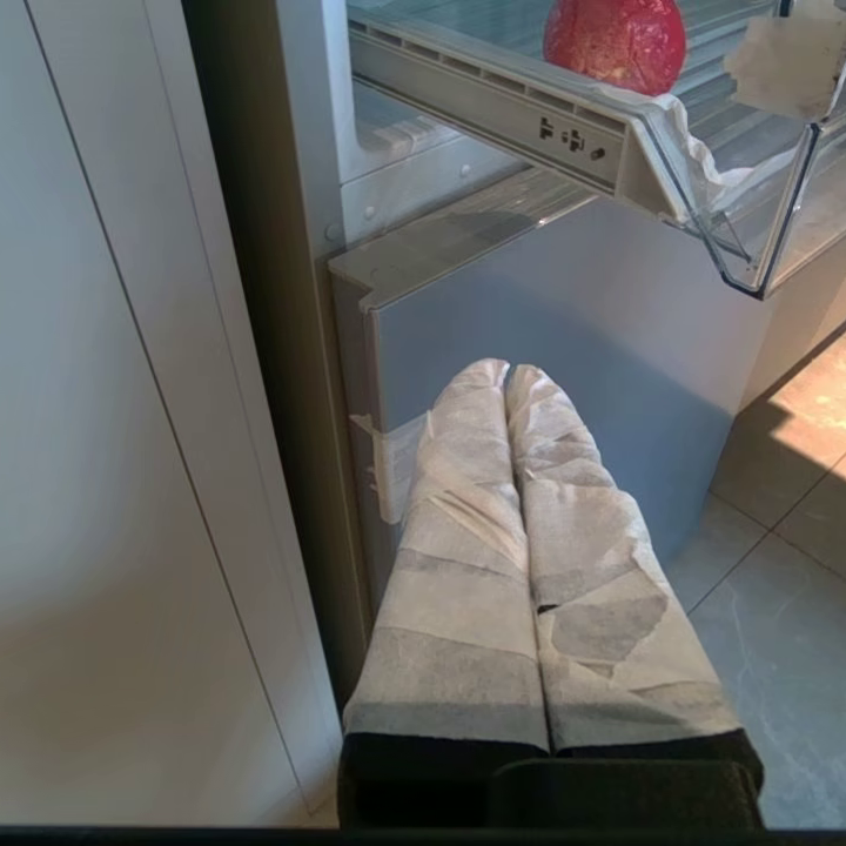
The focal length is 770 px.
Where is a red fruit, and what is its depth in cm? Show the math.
Pixel: (616, 44)
Edge pixels: (543, 48), (686, 48)
Size in the image = 686 − 543 = 143 px
Actual size ≈ 7.8 cm
Distance = focal length × actual size / size in the image = 770 × 7.8 / 143 = 42.0 cm
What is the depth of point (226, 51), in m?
0.377
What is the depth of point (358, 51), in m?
0.445
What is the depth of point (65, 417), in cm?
39.6
